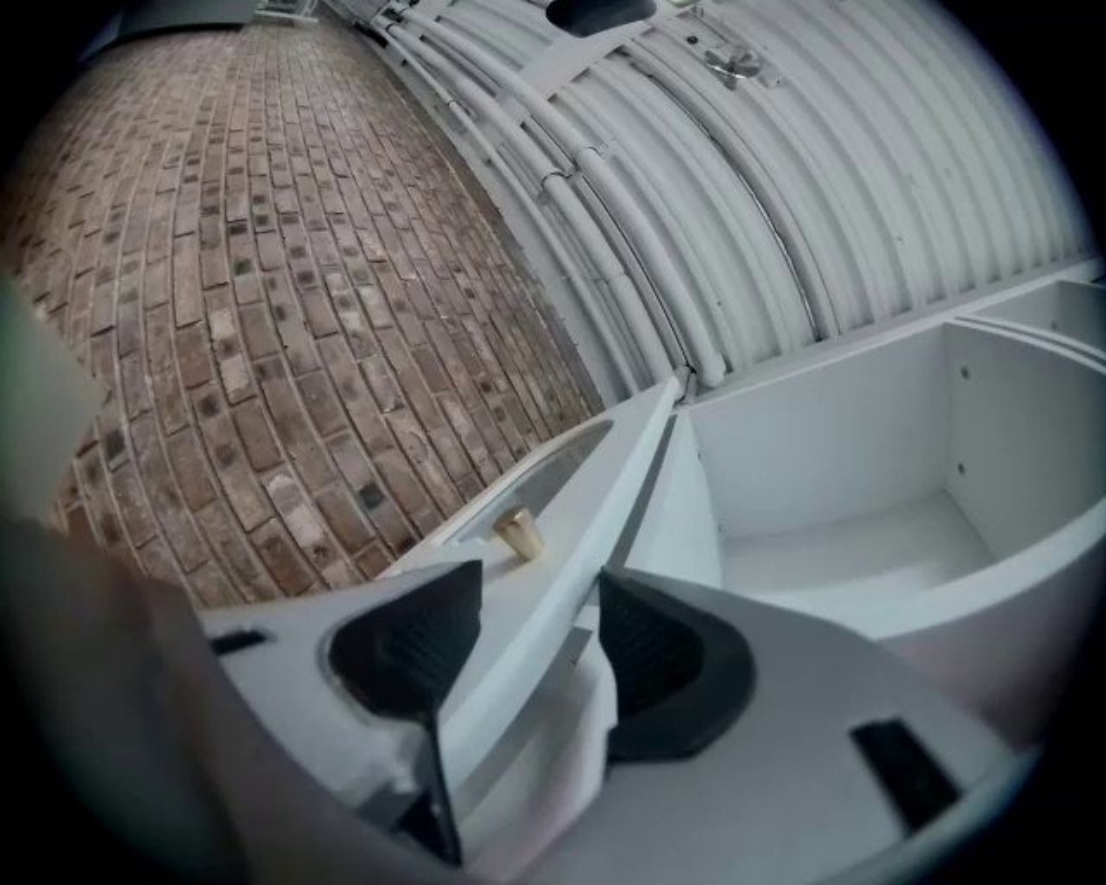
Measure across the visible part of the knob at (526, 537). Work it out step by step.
Real span ≈ 2.4 cm
Edge pixels: (503, 514), (541, 552)
Span in pixels = sqrt((541 - 503)^2 + (552 - 514)^2) = 54 px
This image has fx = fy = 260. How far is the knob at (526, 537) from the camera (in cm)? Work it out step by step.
Distance from the camera = focal length * real span / span in pixels = 260 * 2.4 / 54 = 11.6 cm
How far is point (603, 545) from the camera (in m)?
0.111
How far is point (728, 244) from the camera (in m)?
0.842
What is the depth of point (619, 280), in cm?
80.4
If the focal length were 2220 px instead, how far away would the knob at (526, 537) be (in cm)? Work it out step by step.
Distance from the camera = focal length * real span / span in pixels = 2220 * 2.4 / 54 = 98.7 cm
